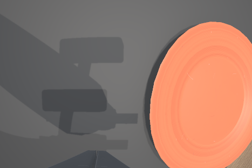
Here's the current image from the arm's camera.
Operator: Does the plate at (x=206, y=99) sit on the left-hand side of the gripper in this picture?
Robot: no
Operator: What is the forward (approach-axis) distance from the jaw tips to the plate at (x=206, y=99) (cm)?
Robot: 7
